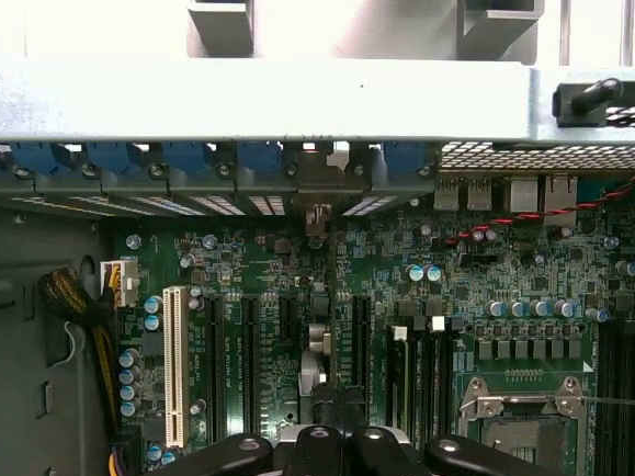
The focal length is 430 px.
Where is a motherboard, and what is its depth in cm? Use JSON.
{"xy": [467, 337], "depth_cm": 24.6}
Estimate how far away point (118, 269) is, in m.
0.216
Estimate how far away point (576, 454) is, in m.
0.251
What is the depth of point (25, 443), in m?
0.171
